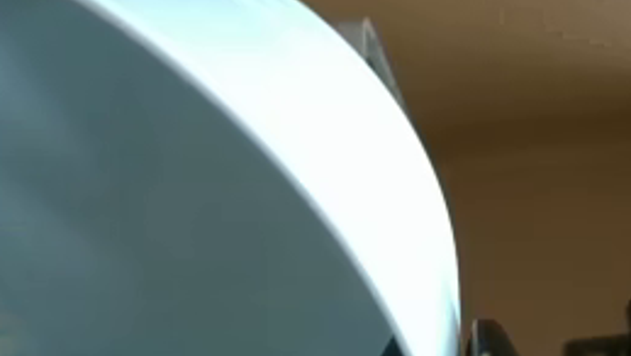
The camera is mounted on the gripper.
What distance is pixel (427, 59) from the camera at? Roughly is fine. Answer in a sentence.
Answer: The camera sees pixel (427, 59) at a depth of 970 mm.
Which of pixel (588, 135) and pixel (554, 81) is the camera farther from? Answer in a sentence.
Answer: Between pixel (554, 81) and pixel (588, 135), the one that lies farther from the camera is pixel (588, 135).
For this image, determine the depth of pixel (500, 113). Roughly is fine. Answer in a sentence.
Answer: The distance from the camera to pixel (500, 113) is 1127 mm.
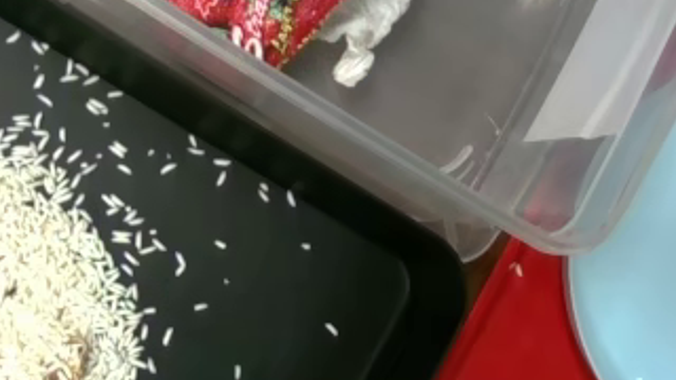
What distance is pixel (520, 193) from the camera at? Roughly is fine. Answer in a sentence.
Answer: The camera sees pixel (520, 193) at a depth of 263 mm.
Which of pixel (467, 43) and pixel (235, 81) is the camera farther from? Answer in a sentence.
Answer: Between pixel (235, 81) and pixel (467, 43), the one that lies farther from the camera is pixel (467, 43).
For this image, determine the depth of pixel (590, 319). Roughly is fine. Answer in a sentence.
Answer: The distance from the camera to pixel (590, 319) is 313 mm.
